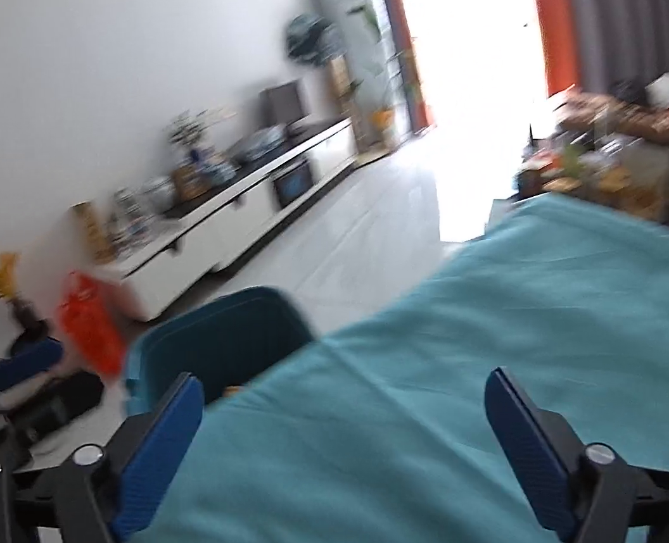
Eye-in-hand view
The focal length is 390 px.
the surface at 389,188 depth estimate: 257.4 cm
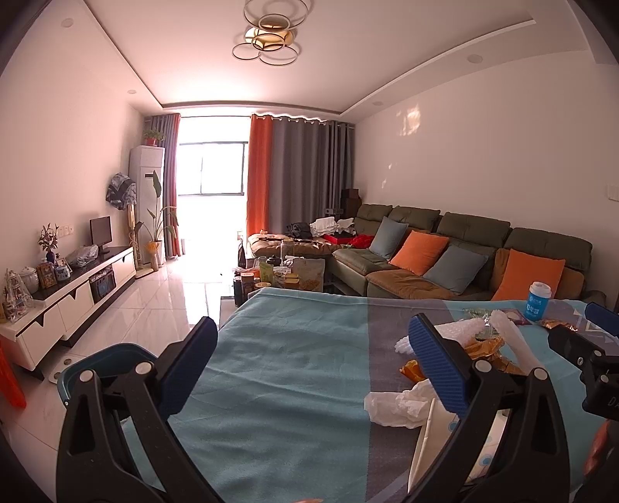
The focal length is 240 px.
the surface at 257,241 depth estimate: 275.5 cm
